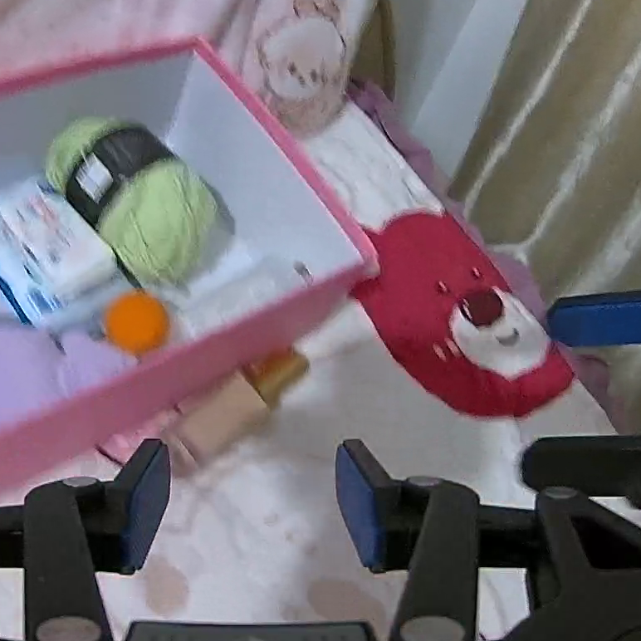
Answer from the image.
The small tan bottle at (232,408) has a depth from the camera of 367 millimeters.
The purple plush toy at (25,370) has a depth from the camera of 324 millimeters.
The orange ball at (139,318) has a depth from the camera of 368 millimeters.
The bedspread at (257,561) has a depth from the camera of 336 millimeters.
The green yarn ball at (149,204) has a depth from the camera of 371 millimeters.
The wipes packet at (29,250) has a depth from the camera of 372 millimeters.
